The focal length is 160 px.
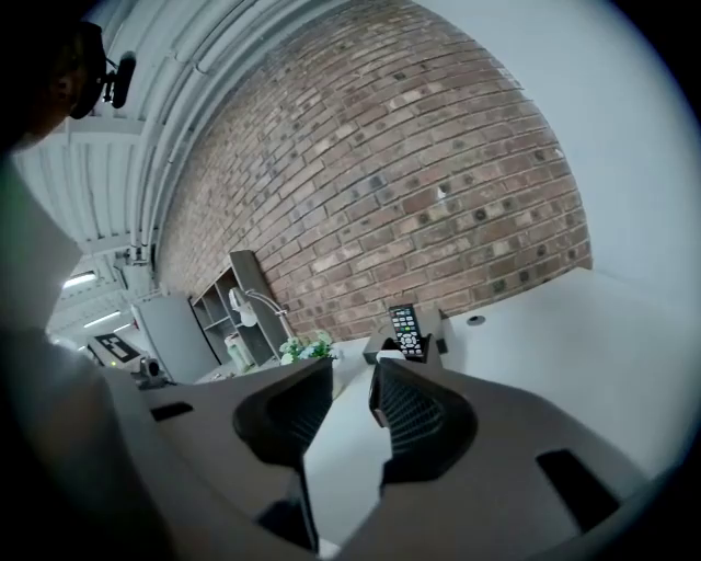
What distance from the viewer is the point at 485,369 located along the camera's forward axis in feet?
0.886

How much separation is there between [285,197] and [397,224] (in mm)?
484

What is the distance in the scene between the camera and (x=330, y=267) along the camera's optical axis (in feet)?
2.130

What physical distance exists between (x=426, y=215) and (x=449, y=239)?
4.17 inches

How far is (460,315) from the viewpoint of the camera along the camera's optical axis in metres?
0.509

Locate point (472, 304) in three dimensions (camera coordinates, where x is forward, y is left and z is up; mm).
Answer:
(493, -406, -83)

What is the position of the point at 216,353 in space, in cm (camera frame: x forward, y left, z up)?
(107.5, 114.4, -61.3)

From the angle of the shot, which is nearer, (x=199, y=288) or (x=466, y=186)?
(x=466, y=186)

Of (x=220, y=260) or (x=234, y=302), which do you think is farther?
(x=220, y=260)

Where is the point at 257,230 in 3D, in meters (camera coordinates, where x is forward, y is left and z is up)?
(0.740, 0.478, 0.245)

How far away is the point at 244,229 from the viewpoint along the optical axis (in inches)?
30.50

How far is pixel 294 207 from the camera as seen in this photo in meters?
0.638

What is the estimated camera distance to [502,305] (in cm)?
42.8

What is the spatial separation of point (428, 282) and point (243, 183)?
39.16 inches

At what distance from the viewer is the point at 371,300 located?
2.047ft

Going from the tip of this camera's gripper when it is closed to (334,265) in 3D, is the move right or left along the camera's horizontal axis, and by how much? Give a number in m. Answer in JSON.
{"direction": "left", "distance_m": 0.068}

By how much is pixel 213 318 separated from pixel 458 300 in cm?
140.0

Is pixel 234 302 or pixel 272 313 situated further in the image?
pixel 272 313

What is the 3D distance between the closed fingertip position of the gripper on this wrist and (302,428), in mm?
51

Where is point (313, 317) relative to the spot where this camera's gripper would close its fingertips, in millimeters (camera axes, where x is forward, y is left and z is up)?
(641, 180, -122)

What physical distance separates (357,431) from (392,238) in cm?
53.9

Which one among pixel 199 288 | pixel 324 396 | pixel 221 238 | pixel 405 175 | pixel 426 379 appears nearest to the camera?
pixel 426 379

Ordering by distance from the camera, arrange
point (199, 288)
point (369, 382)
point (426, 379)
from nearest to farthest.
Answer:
point (426, 379)
point (369, 382)
point (199, 288)

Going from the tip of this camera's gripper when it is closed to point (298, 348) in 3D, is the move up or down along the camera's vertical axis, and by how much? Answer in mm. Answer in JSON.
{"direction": "down", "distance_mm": 151}

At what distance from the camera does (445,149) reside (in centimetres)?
40.2

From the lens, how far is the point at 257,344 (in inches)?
33.88

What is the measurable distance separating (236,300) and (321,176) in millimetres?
527
